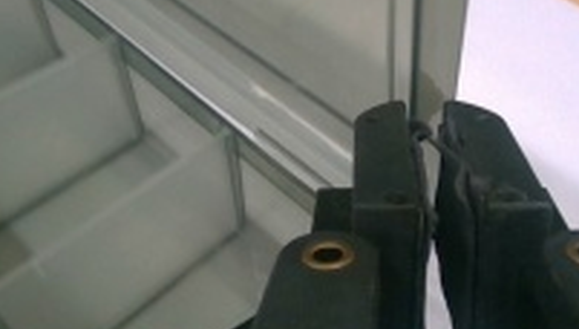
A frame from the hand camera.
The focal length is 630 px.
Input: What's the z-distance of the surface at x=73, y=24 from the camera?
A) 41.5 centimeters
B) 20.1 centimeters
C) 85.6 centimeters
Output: B)
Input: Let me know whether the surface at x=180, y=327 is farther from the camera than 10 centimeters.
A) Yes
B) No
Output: A)
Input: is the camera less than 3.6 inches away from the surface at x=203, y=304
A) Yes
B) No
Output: B)
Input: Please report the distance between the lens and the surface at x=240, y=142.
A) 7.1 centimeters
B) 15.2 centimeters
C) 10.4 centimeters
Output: B)
